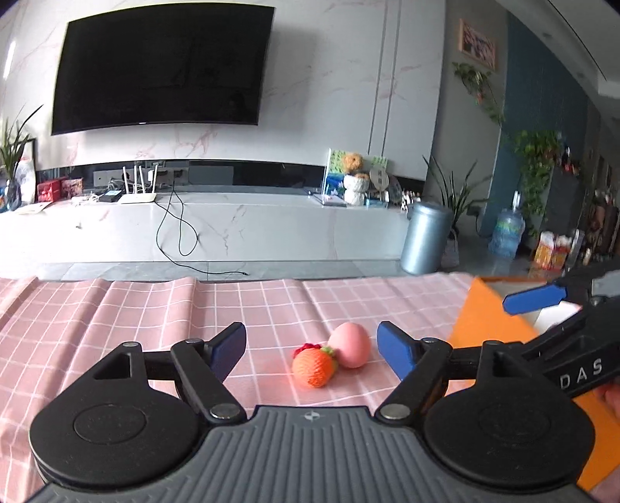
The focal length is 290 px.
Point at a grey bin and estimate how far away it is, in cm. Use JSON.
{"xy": [424, 238], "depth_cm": 149.9}
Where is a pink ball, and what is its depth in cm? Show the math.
Pixel: (350, 345)
Opposite edges: (338, 325), (364, 365)
Size in the image = √((364 − 338)² + (365 − 325)²) = 48 px
Actual size ≈ 5.5 cm
Depth = focal length × actual size ÷ size in the image = 290 × 5.5 ÷ 48 = 33.2 cm
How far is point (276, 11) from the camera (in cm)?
116.6
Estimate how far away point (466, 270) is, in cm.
169.7
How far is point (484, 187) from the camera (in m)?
2.062
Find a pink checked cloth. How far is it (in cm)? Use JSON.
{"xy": [116, 310], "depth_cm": 34.7}
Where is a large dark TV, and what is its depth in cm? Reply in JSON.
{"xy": [163, 70], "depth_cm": 107.5}
